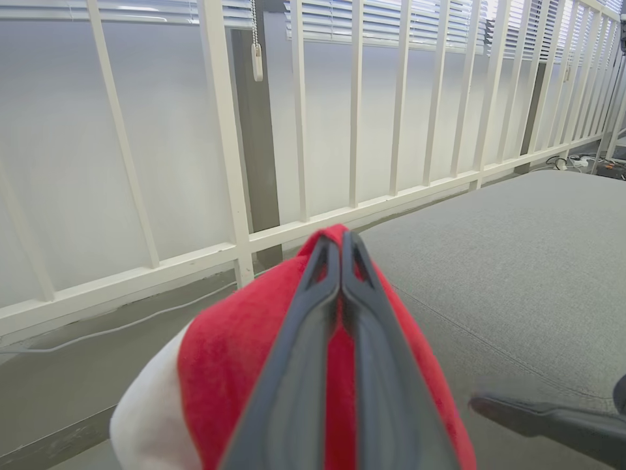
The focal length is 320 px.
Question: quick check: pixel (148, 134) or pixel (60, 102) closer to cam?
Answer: pixel (60, 102)

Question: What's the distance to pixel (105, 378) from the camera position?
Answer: 67.8 centimetres

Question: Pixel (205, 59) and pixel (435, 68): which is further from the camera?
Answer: pixel (435, 68)

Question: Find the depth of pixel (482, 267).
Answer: 51.2 centimetres

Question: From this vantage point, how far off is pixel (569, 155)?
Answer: 232.3 centimetres

